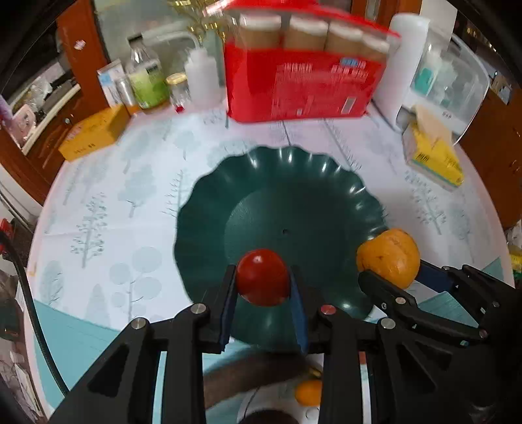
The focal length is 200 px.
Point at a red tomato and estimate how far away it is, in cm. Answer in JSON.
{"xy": [261, 274], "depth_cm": 10.9}
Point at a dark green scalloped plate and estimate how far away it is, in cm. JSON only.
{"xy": [289, 201], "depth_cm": 24.3}
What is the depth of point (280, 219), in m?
0.232
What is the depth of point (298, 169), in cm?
25.7
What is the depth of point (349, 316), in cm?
7.2
